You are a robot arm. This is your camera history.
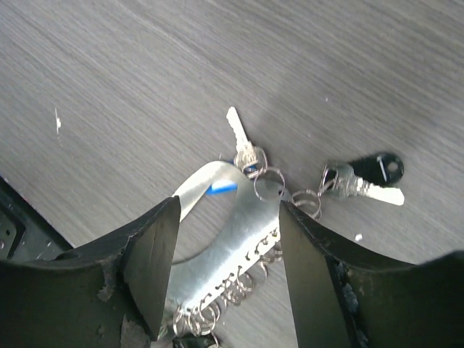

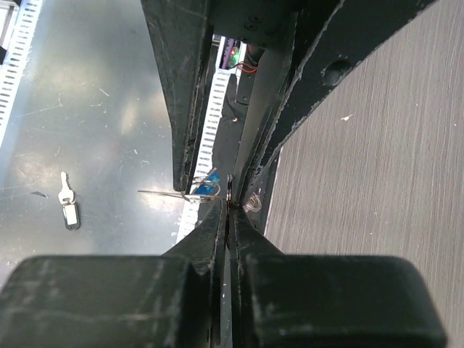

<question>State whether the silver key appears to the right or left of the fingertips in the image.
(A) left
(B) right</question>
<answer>A</answer>
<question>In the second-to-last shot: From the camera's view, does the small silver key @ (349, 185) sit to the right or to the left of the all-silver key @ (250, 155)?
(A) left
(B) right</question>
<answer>B</answer>
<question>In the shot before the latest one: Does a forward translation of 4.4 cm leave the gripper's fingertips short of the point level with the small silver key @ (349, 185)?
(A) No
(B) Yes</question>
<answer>A</answer>
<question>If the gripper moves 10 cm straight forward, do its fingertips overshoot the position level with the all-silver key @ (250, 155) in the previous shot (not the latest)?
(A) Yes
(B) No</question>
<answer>A</answer>
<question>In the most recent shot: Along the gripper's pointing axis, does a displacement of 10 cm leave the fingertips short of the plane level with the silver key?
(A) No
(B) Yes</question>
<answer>B</answer>
